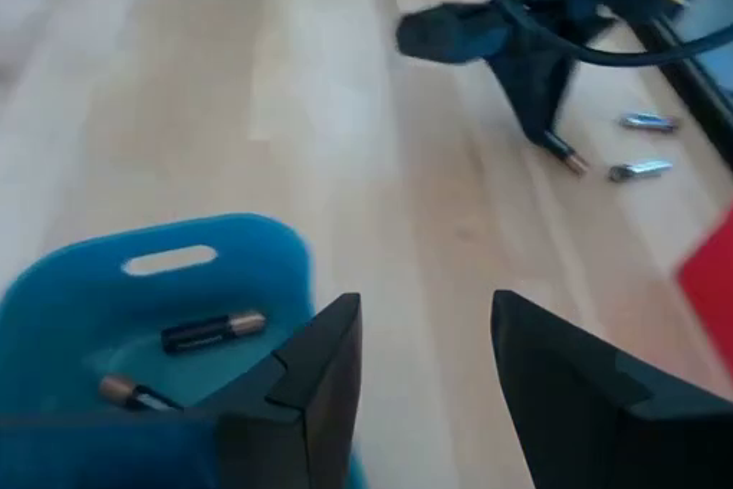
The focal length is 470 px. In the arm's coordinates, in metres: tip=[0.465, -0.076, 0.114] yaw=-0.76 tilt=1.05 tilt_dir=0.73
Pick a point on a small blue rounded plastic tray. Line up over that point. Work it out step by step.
Small blue rounded plastic tray: pixel (55, 292)
Spot straight below the gripper: (373, 451)
Gap right in the image ≈ -0.123 m
Gap up in the image ≈ 0.036 m
Image right, in the arm's axes = (cos(yaw), sin(yaw)) = (cos(-0.76), sin(-0.76)) = (0.725, -0.689)
Image up, in the arm's axes = (-sin(yaw), cos(yaw)) = (0.689, 0.725)
Move = gap right * image right + gap up * image up = -0.123 * (0.725, -0.689) + 0.036 * (0.689, 0.725) = (-0.064, 0.111) m
New position = tip + move = (0.465, -0.076) + (-0.064, 0.111) = (0.401, 0.035) m
Distance to move = sqrt((-0.064)^2 + 0.111^2) = 0.128 m
Lined up to begin with (within 0.02 m)? 0.128 >= 0.02, so no
